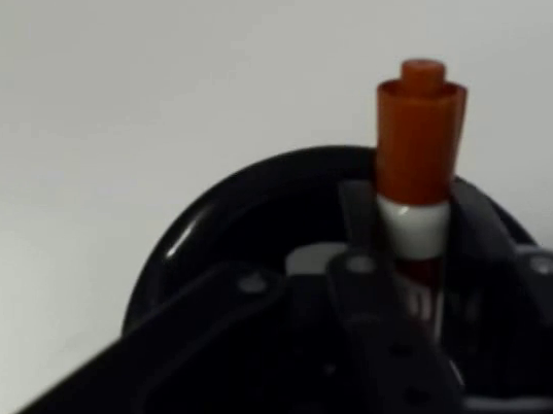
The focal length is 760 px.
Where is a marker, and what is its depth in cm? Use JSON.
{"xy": [419, 98], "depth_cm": 14.7}
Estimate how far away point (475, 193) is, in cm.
15.8
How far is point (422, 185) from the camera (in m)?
0.150
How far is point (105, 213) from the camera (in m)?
0.269
